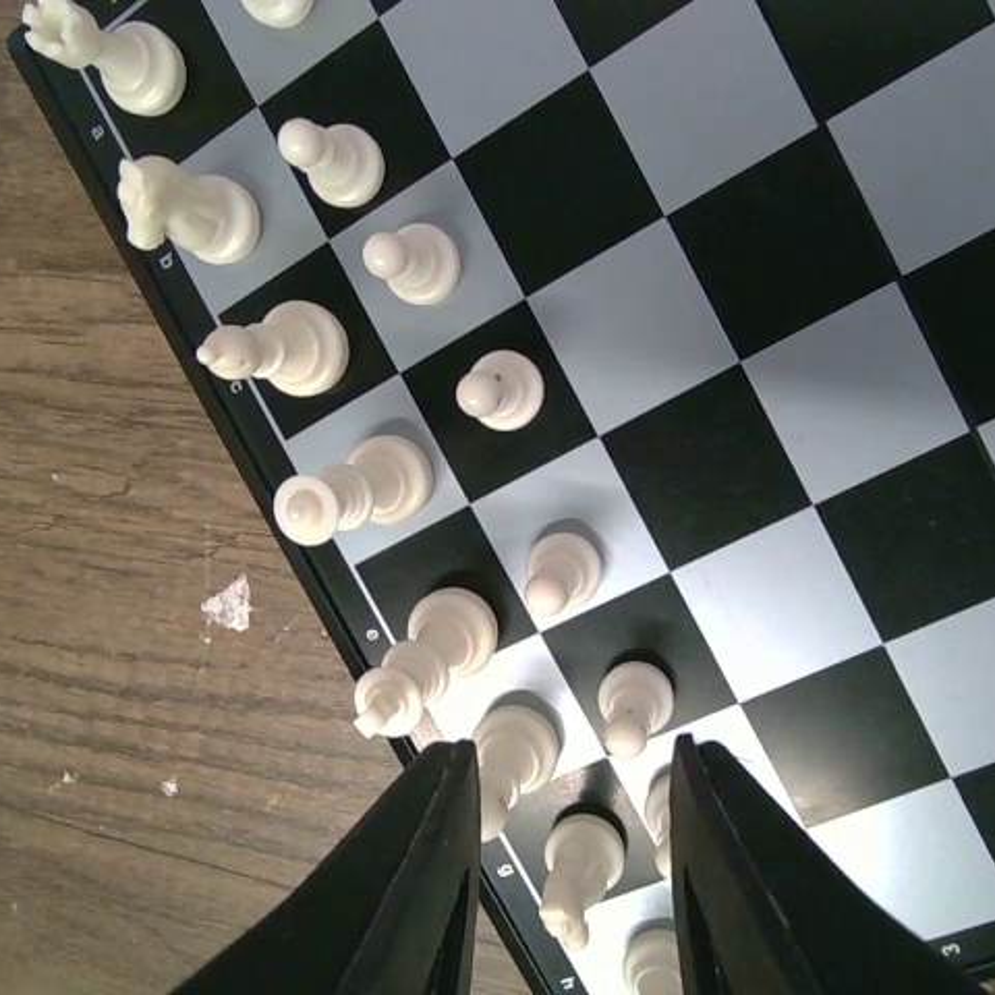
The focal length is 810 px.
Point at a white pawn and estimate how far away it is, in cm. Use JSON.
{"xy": [413, 258], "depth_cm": 15.5}
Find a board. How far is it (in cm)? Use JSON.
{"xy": [857, 274], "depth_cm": 15.0}
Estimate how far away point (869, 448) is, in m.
0.155
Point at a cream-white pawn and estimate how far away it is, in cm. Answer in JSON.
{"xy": [585, 848], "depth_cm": 17.2}
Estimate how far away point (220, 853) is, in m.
0.225
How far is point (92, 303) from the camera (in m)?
0.203
